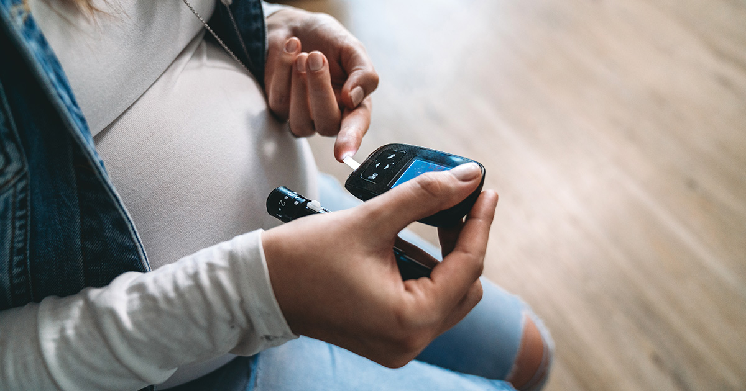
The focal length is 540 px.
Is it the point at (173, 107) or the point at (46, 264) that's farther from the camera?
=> The point at (173, 107)
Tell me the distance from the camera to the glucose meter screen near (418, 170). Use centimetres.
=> About 31.4 centimetres
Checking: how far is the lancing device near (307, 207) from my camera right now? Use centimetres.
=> About 29.2 centimetres
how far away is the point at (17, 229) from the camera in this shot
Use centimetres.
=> About 25.1 centimetres
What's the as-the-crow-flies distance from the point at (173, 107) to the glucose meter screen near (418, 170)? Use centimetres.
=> About 14.6 centimetres
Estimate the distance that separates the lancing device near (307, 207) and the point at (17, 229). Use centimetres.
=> About 13.7 centimetres
